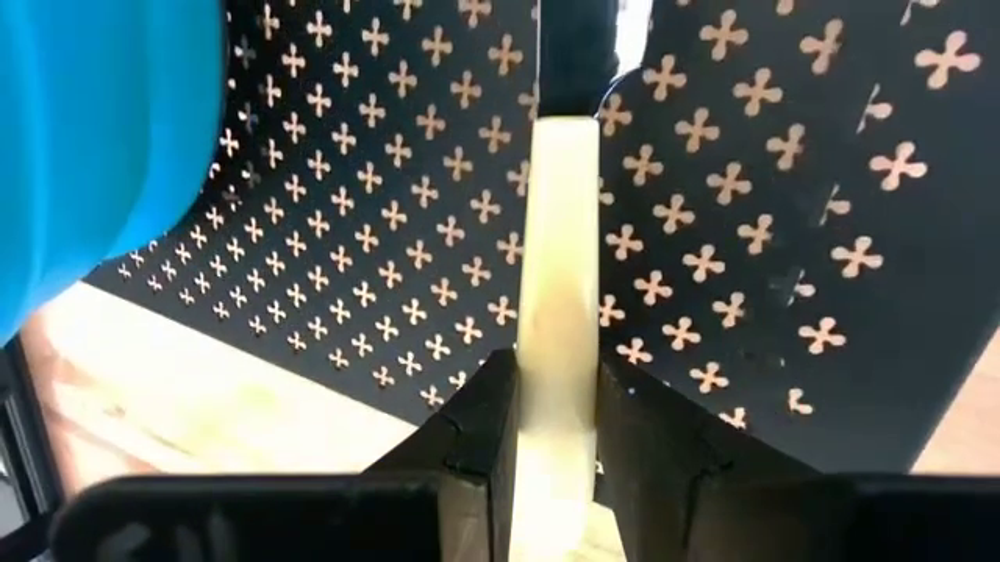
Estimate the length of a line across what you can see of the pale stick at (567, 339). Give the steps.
Physical span ≈ 1.6 cm
Edge pixels: (517, 338), (597, 340)
Span in the image = √((597 - 517)² + (340 - 338)²) = 80 px
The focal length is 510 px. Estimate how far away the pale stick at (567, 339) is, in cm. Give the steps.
Depth = focal length × physical span / span in the image = 510 × 1.6 / 80 = 10.2 cm
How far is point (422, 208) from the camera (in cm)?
12.1
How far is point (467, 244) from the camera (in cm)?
11.8
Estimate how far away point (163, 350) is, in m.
0.438
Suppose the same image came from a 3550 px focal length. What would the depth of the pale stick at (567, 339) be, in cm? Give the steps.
Depth = focal length × physical span / span in the image = 3550 × 1.6 / 80 = 71.0 cm
